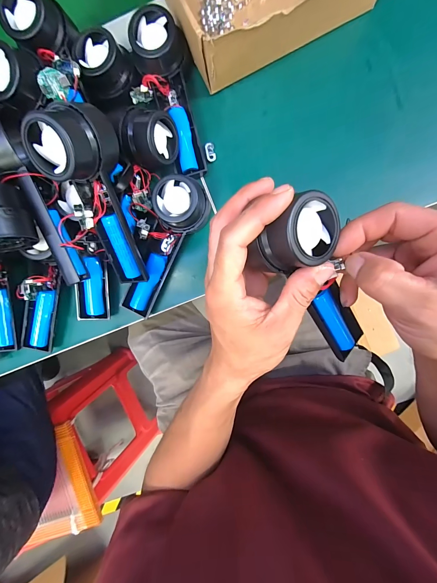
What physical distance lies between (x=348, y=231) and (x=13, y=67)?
31.2 cm

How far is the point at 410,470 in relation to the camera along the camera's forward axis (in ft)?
0.74

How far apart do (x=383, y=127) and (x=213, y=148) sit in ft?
0.63

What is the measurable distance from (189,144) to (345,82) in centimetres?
18.7

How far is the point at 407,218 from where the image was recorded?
0.551 feet

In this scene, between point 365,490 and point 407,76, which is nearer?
point 365,490

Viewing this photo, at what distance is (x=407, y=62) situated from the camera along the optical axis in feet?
0.97

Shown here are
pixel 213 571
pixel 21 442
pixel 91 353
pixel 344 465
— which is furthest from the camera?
pixel 91 353

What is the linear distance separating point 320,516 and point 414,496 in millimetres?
73

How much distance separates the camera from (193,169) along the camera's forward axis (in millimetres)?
302

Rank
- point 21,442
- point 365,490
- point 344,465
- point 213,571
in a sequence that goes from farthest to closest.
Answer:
point 21,442 → point 344,465 → point 365,490 → point 213,571

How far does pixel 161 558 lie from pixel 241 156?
39.0 centimetres

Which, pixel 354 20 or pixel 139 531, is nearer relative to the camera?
pixel 139 531

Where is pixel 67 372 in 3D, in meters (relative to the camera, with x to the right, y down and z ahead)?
(-0.605, 0.323, 1.067)

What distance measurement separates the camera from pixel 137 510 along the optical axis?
0.903ft

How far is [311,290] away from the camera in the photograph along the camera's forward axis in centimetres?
18.8

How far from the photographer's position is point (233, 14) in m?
0.30

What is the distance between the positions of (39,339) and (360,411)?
17.49 inches

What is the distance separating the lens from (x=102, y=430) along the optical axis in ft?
3.40

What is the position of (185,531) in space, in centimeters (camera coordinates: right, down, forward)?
(-2.8, 20.0, 22.3)

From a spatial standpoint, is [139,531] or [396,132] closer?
[139,531]

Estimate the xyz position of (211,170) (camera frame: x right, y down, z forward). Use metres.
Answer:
(-0.009, -0.143, 0.316)

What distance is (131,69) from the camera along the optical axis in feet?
0.95
